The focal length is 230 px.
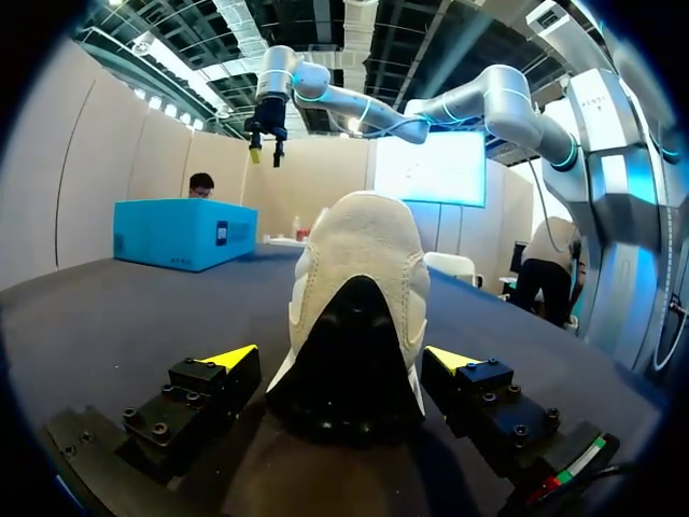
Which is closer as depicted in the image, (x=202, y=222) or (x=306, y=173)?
(x=202, y=222)

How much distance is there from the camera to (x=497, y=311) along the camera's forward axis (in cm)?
33.1

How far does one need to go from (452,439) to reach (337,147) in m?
2.61

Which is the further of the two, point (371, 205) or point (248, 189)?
point (248, 189)

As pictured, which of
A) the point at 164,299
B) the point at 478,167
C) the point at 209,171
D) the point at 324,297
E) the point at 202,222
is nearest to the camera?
the point at 324,297

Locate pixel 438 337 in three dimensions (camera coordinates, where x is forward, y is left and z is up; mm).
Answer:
(233, -109, -84)

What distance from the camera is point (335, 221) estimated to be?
94mm

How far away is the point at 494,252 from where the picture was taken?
2.16m

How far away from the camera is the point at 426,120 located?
0.61m

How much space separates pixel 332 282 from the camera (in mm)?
90

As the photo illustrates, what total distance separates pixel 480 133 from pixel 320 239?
2.00 m

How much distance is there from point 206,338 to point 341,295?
0.517 ft

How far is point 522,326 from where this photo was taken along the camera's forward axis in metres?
0.26

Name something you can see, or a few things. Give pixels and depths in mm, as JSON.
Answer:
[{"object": "shoe", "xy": [361, 280], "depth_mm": 86}]

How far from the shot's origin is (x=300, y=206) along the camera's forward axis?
8.074 feet

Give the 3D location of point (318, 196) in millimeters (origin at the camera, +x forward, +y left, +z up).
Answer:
(2410, 269, 732)

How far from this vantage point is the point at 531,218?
223.9cm

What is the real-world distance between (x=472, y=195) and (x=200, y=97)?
19.347 feet
